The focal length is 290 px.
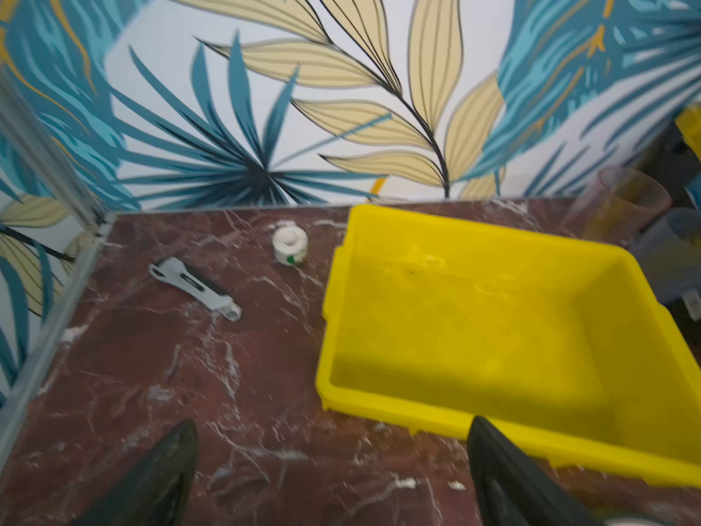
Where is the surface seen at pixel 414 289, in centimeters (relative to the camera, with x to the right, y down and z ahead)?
(9.3, 3.7, 44.5)

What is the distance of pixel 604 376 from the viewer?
15.71 inches

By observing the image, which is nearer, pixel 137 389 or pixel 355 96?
pixel 137 389

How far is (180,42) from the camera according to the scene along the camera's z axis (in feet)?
1.166

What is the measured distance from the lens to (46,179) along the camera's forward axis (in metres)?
0.423

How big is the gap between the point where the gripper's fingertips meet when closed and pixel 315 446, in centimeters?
27.2

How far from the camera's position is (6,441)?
0.983 feet

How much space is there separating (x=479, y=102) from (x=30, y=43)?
606mm

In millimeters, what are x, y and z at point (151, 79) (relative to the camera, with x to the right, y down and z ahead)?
(-268, -230, 378)

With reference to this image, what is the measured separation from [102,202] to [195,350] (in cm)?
34.7

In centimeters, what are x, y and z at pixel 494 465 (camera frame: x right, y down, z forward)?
(3.8, 5.0, 8.1)

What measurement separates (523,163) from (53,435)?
0.795m

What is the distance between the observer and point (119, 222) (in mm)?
479

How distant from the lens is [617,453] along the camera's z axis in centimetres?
26.5

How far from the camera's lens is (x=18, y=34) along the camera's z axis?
32.1cm

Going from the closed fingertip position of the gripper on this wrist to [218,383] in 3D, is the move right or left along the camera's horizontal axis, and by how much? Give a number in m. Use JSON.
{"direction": "left", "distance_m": 0.155}

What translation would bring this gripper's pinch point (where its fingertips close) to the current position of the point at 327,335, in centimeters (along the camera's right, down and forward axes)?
(-1.7, 1.8, 20.3)

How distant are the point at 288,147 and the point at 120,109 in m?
0.241

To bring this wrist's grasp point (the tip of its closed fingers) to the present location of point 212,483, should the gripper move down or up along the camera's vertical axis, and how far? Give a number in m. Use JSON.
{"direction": "down", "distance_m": 0.162}

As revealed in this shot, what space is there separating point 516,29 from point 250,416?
22.72 inches

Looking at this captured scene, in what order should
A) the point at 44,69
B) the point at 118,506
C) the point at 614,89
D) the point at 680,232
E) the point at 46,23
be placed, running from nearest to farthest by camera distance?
the point at 118,506
the point at 46,23
the point at 44,69
the point at 680,232
the point at 614,89

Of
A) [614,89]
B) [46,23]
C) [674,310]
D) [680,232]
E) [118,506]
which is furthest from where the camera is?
[614,89]

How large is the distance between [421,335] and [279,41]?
0.404 m

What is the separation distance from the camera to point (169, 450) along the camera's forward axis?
0.250ft

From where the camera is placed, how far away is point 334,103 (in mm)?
441
